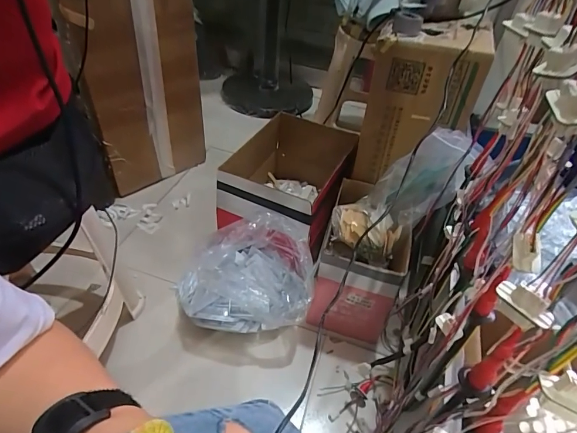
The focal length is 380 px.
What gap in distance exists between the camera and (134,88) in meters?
1.06

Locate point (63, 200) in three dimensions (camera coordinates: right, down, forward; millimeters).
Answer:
(-268, -19, 455)

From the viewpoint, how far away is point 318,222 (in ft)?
3.12

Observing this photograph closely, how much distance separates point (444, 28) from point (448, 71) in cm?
19.1

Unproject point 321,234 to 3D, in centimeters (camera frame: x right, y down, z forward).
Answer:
(8.1, 4.6, 95.4)

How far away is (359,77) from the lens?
5.918ft

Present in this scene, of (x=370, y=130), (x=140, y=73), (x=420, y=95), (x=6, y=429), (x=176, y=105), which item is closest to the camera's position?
(x=6, y=429)

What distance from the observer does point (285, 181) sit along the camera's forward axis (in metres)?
1.28

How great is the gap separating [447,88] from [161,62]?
2.460 ft

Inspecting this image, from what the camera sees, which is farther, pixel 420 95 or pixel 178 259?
pixel 178 259

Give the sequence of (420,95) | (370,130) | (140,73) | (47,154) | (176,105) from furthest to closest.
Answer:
1. (176,105)
2. (140,73)
3. (370,130)
4. (420,95)
5. (47,154)

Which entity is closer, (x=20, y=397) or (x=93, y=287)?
(x=20, y=397)

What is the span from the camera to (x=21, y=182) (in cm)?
42.2

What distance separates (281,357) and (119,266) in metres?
0.49

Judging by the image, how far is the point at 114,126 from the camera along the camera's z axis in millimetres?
1140

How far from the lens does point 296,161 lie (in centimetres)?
121.9

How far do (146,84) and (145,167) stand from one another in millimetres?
272

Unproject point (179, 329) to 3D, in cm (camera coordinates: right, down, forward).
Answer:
(-25.7, 26.5, 89.6)

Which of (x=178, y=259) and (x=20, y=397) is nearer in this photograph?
(x=20, y=397)

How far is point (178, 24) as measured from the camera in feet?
3.25

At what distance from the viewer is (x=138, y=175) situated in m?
1.22

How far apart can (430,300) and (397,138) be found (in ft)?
1.39

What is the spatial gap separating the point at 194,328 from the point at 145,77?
0.68 meters
